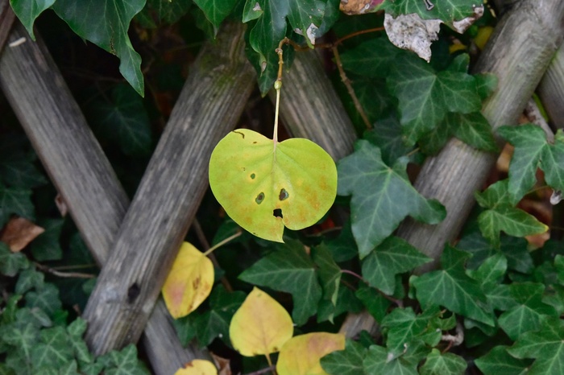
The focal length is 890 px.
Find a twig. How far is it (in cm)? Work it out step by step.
Position in the image: (350, 88)
Edges: (332, 47), (369, 129)
Apparent size = √((369 − 332)² + (129 − 47)²) = 90 px
True size ≈ 7.8 cm
Distance from the camera = focal length × true size / apparent size = 890 × 7.8 / 90 = 77.1 cm
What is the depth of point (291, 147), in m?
0.680
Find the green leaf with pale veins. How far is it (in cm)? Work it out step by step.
Position in the image: (380, 196)
Edges: (346, 156), (400, 221)
Apparent size = √((400 − 346)² + (221 − 156)²) = 85 px
True size ≈ 7.2 cm
Distance from the camera = focal length × true size / apparent size = 890 × 7.2 / 85 = 75.4 cm
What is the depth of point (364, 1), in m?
0.701
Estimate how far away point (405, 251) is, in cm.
76.1
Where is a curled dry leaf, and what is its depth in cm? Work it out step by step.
Position in the image: (188, 282)
Edges: (176, 318), (197, 249)
Apparent size = √((197 − 176)² + (318 − 249)²) = 72 px
True size ≈ 6.6 cm
Distance from the camera = focal length × true size / apparent size = 890 × 6.6 / 72 = 81.6 cm
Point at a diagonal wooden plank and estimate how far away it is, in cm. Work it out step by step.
Position in the image: (168, 194)
Edges: (98, 353), (241, 25)
Apparent size = √((241 − 98)² + (353 − 25)²) = 358 px
True size ≈ 32.5 cm
Distance from the camera = focal length × true size / apparent size = 890 × 32.5 / 358 = 80.8 cm
